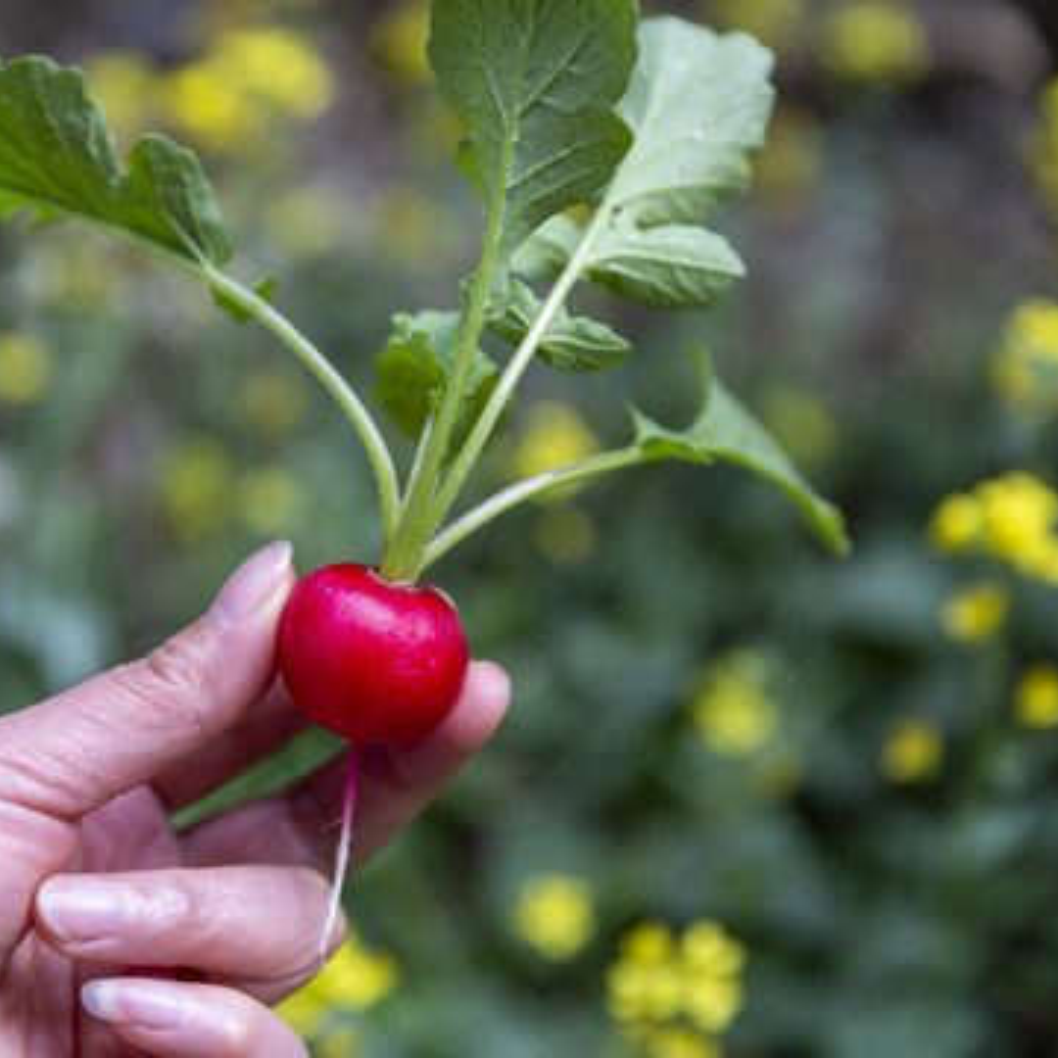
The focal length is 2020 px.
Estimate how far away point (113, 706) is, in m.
0.320
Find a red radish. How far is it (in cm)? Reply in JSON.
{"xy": [368, 671], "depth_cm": 30.1}
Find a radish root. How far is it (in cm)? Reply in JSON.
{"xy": [339, 856], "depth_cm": 32.8}
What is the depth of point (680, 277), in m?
0.323
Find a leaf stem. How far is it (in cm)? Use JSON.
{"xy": [442, 424], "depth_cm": 30.8}
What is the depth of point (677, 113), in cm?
33.4
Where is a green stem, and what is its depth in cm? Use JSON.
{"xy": [515, 371], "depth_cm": 30.8}
